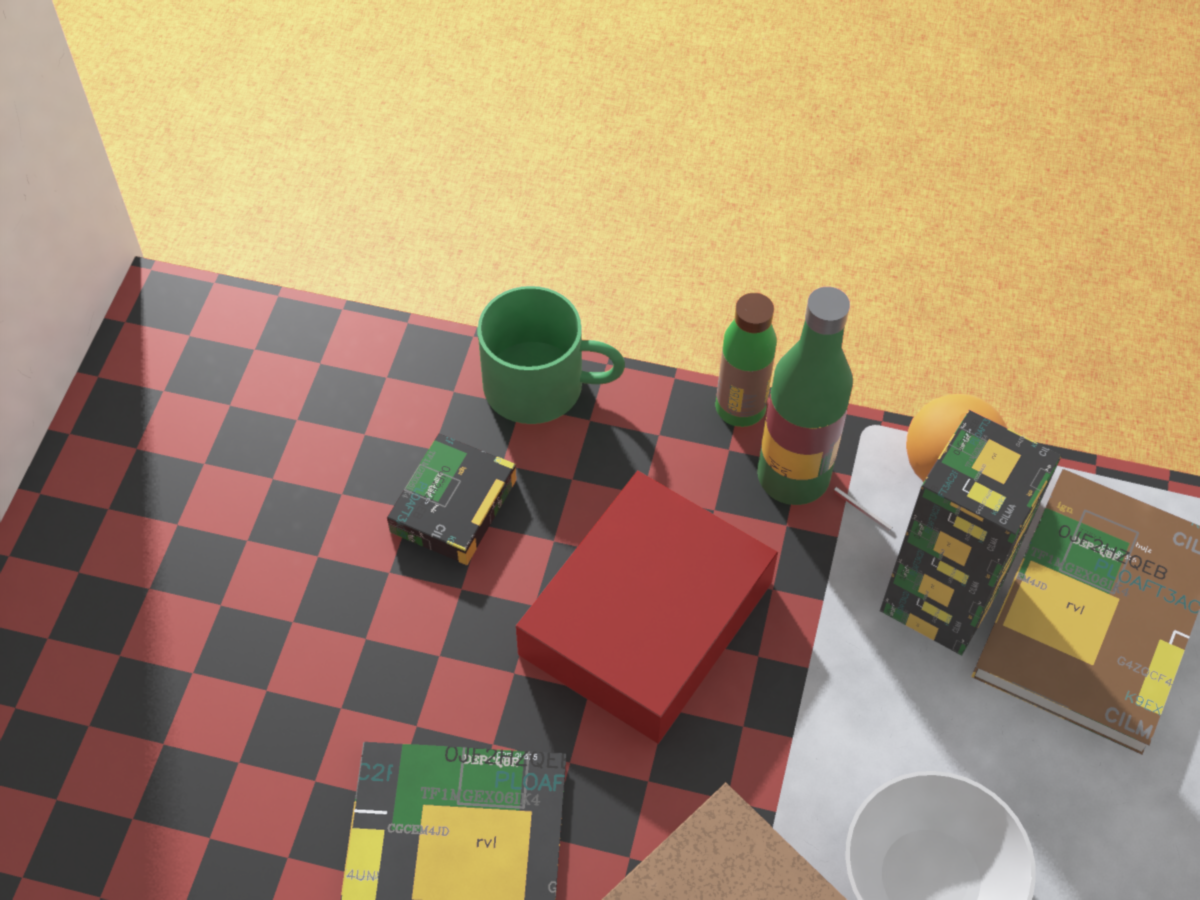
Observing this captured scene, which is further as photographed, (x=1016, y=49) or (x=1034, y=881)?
(x=1016, y=49)

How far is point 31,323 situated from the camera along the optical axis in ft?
4.33

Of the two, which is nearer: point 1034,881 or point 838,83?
point 1034,881

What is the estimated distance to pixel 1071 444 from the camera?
220.0 cm

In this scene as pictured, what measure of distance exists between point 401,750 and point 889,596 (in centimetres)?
38.7

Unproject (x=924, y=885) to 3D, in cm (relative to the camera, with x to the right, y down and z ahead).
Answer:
(23.0, 30.9, 118.1)

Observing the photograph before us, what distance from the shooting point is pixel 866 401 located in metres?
2.23

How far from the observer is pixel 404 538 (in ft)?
4.37

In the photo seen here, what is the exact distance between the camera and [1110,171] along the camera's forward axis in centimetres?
245.4

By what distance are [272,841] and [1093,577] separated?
0.65 metres

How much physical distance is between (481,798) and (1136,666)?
0.50m

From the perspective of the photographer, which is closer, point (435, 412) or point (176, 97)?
point (435, 412)

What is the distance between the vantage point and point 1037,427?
87.14 inches

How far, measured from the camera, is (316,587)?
1.31 metres

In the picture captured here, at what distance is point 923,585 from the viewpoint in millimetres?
1234

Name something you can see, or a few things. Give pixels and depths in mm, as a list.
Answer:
- bottle [747,361]: 1312 mm
- box [967,530]: 1147 mm

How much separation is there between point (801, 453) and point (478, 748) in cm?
33.3

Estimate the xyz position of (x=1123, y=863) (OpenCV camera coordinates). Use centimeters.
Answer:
(37.6, 29.7, 119.5)
